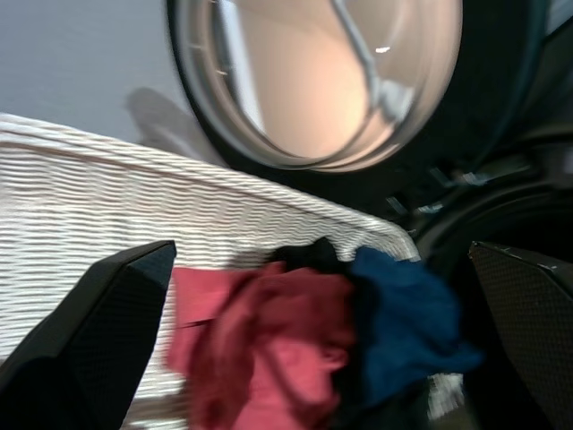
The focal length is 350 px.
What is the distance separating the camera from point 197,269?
0.283 meters

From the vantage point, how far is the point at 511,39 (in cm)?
27.3

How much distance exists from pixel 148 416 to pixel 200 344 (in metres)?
0.055

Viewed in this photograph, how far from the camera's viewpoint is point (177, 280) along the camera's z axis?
0.888 ft

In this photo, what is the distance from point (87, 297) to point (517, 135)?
1.266 ft

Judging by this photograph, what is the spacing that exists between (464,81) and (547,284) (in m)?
0.278

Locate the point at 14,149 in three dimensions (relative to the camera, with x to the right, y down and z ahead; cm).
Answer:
(-14.9, -3.8, 19.3)

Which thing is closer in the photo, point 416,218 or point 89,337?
point 89,337

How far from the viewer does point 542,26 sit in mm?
263

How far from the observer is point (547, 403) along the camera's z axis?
78 mm

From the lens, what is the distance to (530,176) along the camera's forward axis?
1.089 feet

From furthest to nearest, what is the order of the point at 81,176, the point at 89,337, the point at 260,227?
the point at 260,227, the point at 81,176, the point at 89,337

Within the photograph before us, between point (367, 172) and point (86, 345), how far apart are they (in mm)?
366

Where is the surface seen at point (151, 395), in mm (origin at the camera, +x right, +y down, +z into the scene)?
(-89, 120, 234)

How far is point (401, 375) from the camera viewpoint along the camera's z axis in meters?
0.286

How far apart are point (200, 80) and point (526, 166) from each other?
0.346 m

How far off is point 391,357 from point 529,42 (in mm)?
271

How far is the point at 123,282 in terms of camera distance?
0.079 m

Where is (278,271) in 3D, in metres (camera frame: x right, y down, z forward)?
(-0.004, 0.047, 0.306)

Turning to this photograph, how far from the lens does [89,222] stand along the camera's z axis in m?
0.243

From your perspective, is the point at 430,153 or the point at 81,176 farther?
the point at 430,153

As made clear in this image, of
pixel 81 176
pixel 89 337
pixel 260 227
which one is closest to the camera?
pixel 89 337
